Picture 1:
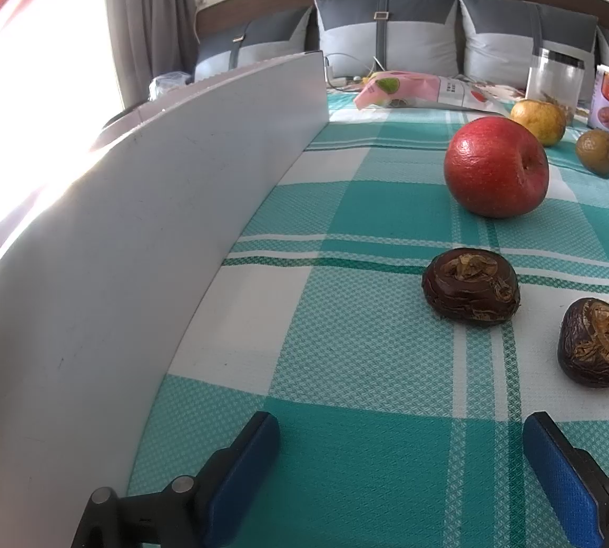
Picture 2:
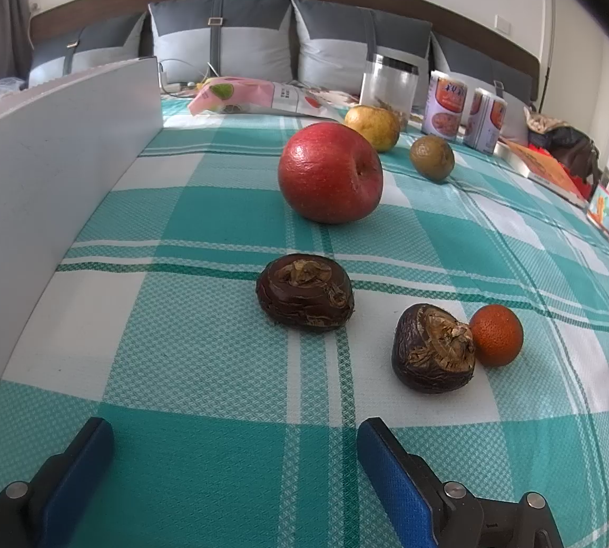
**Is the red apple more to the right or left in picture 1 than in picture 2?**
Right

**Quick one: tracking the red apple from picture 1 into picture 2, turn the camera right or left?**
Left

